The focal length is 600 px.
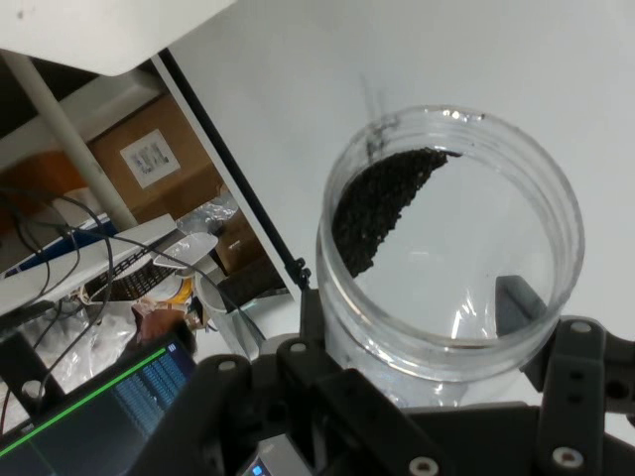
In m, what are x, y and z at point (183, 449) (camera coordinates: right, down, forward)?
(-0.024, 0.038, 0.108)

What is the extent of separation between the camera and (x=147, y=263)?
1.71m

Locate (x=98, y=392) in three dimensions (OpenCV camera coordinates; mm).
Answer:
(-364, 256, 1001)

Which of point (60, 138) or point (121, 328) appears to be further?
point (121, 328)

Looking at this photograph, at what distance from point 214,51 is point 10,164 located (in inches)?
18.49

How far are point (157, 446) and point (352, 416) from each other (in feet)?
0.12

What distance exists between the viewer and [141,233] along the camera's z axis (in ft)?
3.46

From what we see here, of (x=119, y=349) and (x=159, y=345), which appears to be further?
(x=119, y=349)

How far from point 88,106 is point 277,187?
408 millimetres

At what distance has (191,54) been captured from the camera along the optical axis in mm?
1118

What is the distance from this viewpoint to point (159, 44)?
758 mm

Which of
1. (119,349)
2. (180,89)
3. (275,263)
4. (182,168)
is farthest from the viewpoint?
(119,349)

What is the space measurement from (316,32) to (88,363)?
1308 mm

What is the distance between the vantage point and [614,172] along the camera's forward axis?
35.82 inches

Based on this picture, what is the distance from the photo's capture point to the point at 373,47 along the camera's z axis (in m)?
1.00

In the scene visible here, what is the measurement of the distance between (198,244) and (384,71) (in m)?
0.86

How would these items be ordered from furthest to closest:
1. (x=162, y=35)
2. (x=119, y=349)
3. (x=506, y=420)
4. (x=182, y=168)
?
(x=119, y=349), (x=182, y=168), (x=162, y=35), (x=506, y=420)

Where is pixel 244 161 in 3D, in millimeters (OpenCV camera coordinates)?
(-140, -145, 1133)

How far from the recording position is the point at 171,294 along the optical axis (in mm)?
2252

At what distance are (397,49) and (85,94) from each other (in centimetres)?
61.4

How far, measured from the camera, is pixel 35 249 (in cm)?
119.7

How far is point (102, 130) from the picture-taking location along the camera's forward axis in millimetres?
1311
